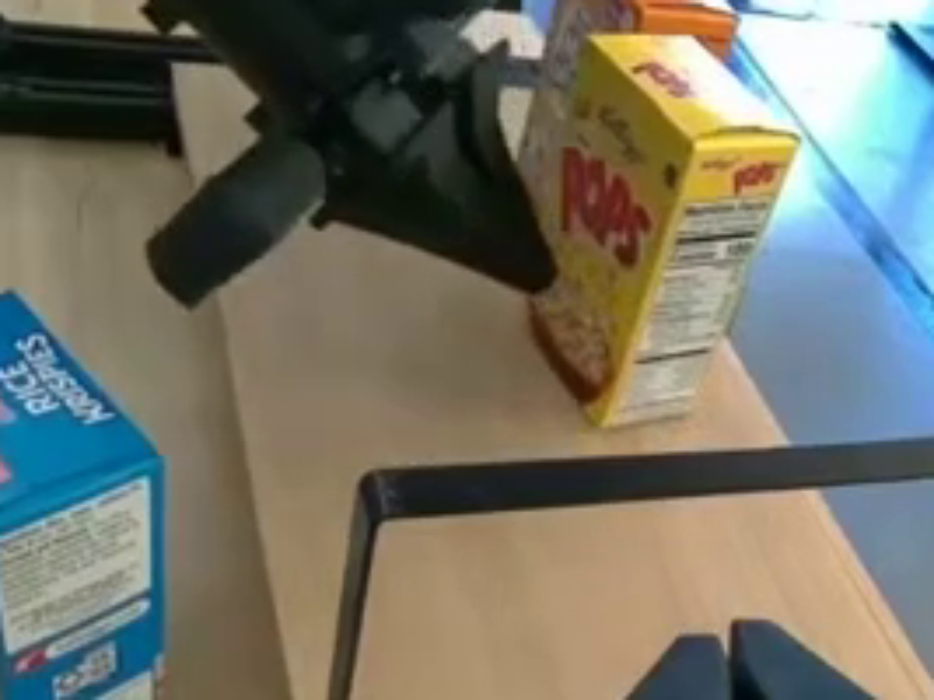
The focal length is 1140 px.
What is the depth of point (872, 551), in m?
1.75
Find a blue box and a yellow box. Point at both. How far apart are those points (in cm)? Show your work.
Blue box: at (12, 467), depth ≈ 24.6 cm
Yellow box: at (680, 152), depth ≈ 34.5 cm
Gap in the image plane ≈ 17.8 cm
Depth gap = 34.5 - 24.6 = 9.9 cm
Straight-line distance = √(gap in the image plane² + depth gap²) = √(17.8² + 9.9²) = 20.4 cm
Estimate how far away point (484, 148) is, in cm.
36.9
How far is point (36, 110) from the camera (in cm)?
52.6
